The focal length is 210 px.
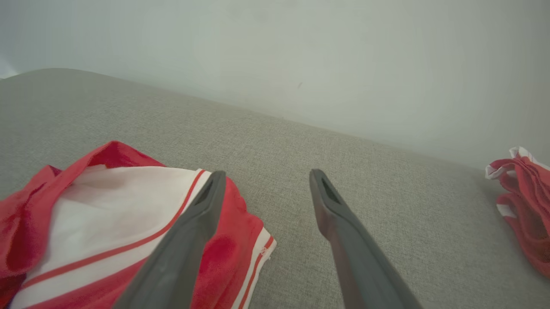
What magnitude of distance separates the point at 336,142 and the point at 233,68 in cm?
28.8

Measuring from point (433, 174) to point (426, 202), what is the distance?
64mm

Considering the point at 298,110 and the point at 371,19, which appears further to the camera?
the point at 298,110

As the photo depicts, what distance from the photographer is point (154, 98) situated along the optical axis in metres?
0.362

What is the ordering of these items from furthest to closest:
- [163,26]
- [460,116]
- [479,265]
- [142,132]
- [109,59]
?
[109,59]
[163,26]
[460,116]
[142,132]
[479,265]

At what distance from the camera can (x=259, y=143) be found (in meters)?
0.281

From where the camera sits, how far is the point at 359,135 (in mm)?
454

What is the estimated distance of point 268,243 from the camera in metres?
0.175

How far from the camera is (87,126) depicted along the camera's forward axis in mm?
281

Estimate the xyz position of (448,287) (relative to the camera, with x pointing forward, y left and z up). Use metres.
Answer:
(0.162, -0.139, -0.095)

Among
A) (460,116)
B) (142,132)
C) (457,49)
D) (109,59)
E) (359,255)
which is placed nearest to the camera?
(359,255)

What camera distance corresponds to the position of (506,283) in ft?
0.544

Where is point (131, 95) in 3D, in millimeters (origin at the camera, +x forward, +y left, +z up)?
(362, 256, 131)

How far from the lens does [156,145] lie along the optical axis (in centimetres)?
25.9

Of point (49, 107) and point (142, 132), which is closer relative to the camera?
point (142, 132)

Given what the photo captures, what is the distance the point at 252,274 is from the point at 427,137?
1.418ft

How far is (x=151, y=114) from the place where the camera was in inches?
12.38

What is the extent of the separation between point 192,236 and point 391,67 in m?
0.415

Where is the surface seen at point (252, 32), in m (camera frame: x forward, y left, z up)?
(0.390, 0.045, 0.259)

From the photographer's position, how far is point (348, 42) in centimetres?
35.2

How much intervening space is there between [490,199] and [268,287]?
281 millimetres

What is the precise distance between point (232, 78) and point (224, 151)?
269 mm

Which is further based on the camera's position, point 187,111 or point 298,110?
point 298,110
